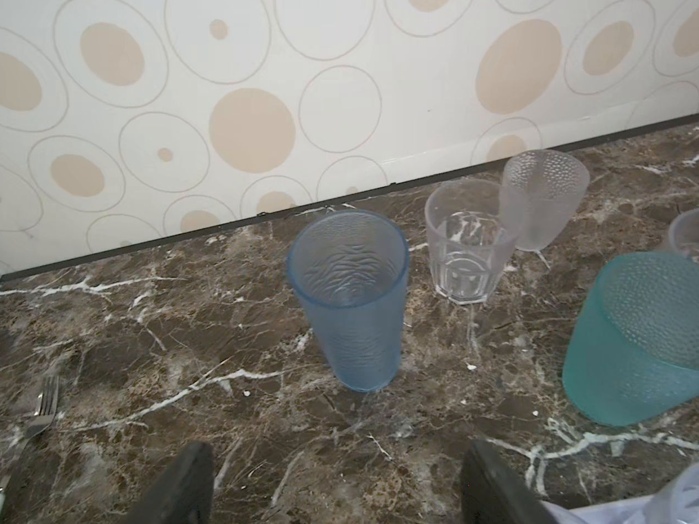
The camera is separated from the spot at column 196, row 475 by 8.4 centimetres.
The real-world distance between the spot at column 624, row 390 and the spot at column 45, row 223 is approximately 64.6 centimetres.
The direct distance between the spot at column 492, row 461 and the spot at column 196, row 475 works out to 6.7 centimetres.
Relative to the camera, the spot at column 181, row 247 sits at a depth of 48.3 centimetres.
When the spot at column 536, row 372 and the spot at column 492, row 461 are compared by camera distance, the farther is the spot at column 536, row 372.
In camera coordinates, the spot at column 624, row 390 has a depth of 24.4 centimetres.
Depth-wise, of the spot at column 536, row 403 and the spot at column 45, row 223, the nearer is the spot at column 536, row 403.
